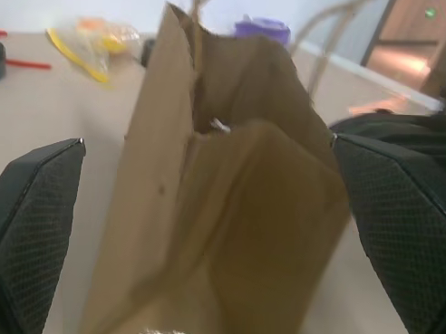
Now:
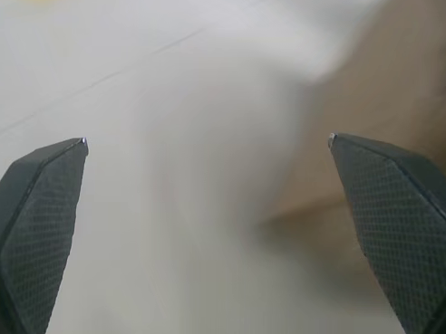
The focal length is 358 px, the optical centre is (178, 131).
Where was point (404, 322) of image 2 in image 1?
on the gripper
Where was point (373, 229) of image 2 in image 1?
on the gripper
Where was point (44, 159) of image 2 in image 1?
on the gripper
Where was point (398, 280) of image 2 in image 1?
on the gripper
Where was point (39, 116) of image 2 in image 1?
hidden
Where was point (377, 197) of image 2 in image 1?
on the gripper
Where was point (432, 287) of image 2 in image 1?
on the gripper
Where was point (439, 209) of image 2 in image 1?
on the gripper
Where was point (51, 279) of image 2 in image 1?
on the gripper
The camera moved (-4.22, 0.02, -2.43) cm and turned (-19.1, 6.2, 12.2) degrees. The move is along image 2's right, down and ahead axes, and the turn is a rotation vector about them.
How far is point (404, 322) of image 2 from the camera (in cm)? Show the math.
Match in image 1: it moves with the camera, so can't triangulate
Depth by eye ~ 6.9 cm
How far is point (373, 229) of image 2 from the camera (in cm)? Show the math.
Match in image 1: it moves with the camera, so can't triangulate
Depth by eye ~ 8.0 cm
